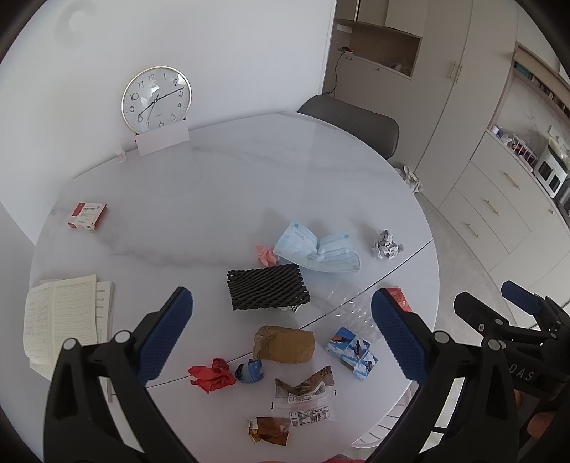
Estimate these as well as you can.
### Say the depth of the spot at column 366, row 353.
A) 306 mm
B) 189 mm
A)

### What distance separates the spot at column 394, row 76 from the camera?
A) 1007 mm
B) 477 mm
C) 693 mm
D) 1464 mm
D)

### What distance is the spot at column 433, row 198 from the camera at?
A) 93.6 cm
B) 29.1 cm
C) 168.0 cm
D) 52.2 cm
C)

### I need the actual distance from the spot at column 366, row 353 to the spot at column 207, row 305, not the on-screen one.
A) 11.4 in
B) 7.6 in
A)

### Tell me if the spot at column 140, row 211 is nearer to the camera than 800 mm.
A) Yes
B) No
A)

